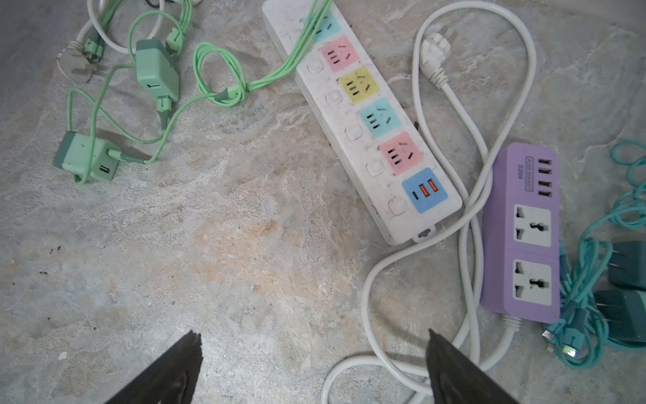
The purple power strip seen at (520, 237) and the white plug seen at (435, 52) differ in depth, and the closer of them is the purple power strip.
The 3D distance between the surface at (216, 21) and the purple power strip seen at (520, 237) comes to 16.8 inches.
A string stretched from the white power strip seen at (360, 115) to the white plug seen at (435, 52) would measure 4.7 inches.
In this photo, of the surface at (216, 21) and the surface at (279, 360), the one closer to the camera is the surface at (279, 360).
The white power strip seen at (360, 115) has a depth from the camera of 9.5 inches.
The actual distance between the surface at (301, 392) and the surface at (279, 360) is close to 1.4 inches.
